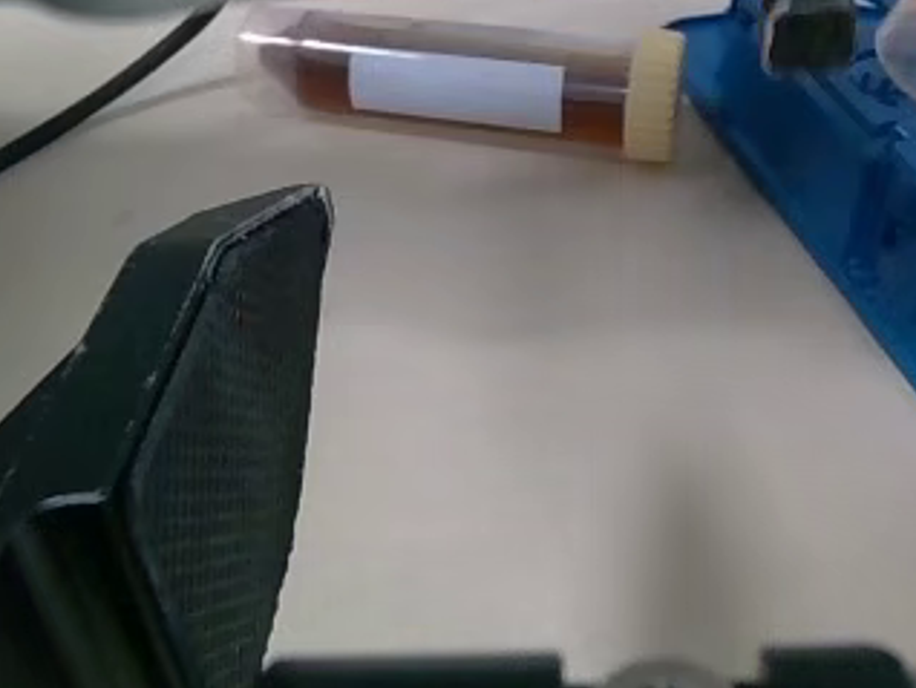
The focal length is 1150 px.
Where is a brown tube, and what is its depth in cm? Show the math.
Position in the image: (450, 76)
Opposite edges: (275, 72), (675, 97)
Size in the image = sqrt((675 - 275)^2 + (97 - 72)^2) = 401 px
Real size: about 10.0 cm
Distance = focal length * real size / size in the image = 1150 * 10.0 / 401 = 28.7 cm
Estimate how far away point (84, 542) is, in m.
0.062
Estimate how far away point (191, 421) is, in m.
0.071
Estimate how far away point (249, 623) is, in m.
0.077
